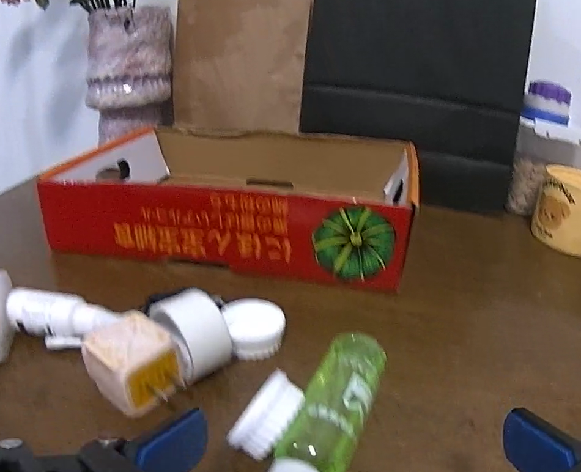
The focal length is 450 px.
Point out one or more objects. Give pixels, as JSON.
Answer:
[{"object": "green bottle", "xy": [338, 404]}]

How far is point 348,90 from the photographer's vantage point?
51.4 centimetres

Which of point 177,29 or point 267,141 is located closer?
point 267,141

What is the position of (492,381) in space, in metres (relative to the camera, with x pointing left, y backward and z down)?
(-0.119, -0.241, 0.085)

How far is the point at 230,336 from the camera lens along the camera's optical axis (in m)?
0.238

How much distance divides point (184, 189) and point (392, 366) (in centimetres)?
19.5

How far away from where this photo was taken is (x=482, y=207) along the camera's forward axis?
508mm

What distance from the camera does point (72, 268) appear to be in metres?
0.366

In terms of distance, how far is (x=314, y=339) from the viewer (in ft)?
0.923

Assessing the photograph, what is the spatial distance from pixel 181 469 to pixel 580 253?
0.454 metres

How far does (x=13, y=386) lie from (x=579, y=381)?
1.169 ft

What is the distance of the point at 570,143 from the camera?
0.453 metres

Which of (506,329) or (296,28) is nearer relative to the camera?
(506,329)

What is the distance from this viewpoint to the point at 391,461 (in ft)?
0.626

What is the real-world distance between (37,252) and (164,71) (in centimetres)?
33.9

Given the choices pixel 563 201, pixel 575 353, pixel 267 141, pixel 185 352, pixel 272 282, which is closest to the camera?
pixel 185 352

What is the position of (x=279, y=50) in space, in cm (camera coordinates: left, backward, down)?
(2.1, -56.5, -24.5)

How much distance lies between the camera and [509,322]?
300mm
